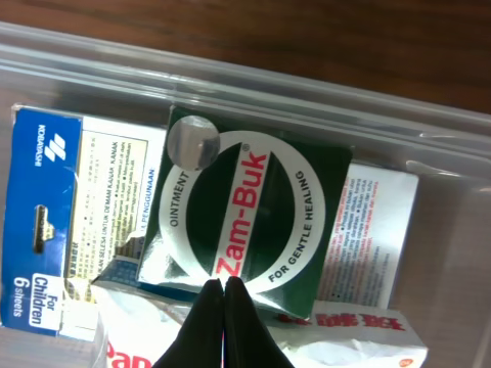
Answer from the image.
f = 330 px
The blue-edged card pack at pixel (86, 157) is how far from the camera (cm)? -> Approximately 14cm.
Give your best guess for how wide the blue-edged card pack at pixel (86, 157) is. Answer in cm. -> Approximately 5cm.
